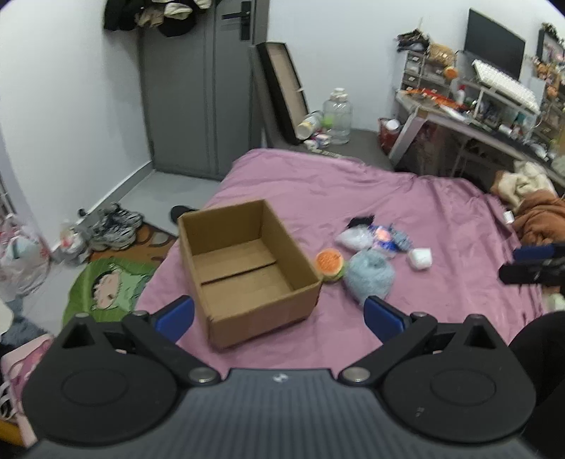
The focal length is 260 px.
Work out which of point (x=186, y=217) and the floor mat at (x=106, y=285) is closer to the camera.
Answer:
Point (x=186, y=217), I think.
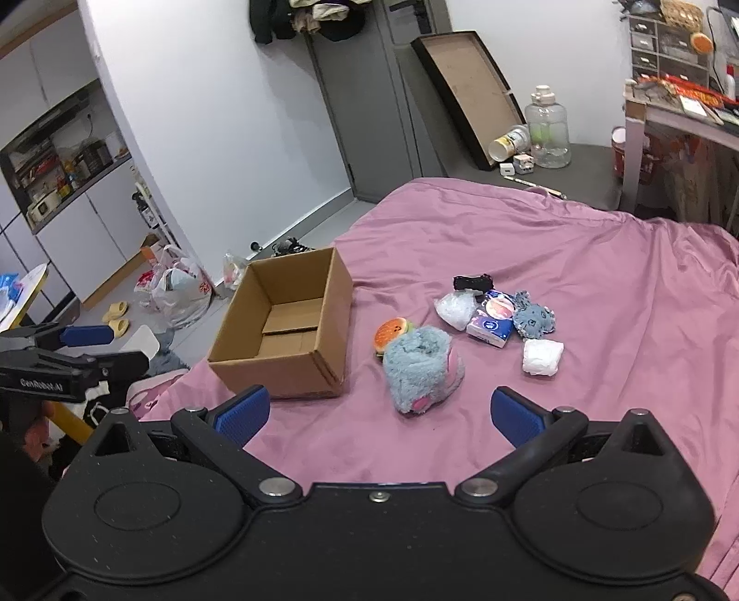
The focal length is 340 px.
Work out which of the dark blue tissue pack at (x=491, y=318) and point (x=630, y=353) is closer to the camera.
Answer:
Point (x=630, y=353), I think.
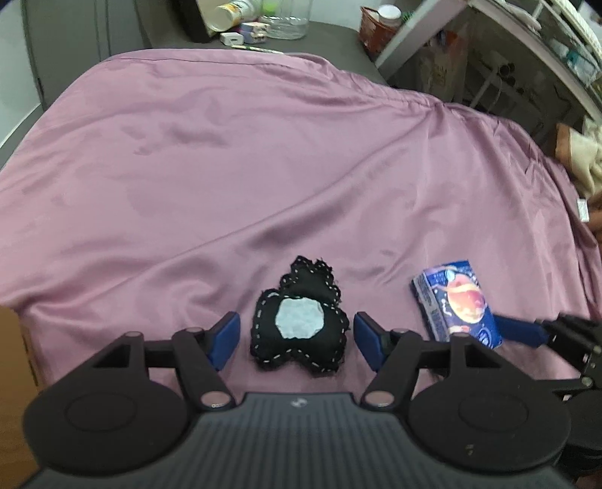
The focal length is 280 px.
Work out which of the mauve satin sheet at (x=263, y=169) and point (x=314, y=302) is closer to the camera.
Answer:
Point (x=314, y=302), I think.
